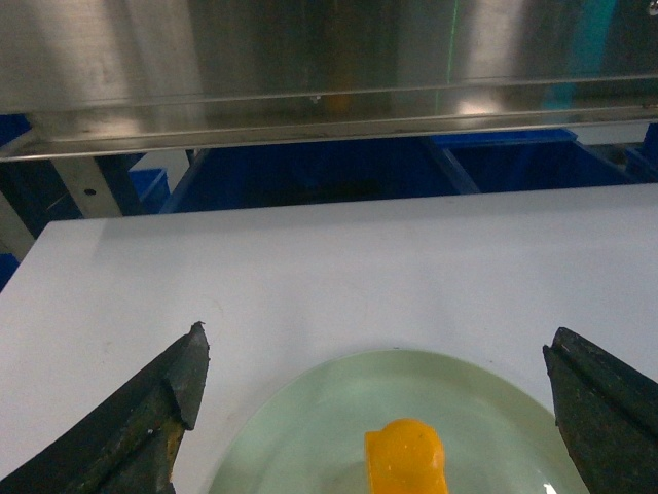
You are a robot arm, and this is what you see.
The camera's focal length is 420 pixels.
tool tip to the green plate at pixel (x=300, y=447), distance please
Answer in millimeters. 125 mm.
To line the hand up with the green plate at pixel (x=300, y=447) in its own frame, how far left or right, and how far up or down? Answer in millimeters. Left by 26 mm, down by 111 mm.
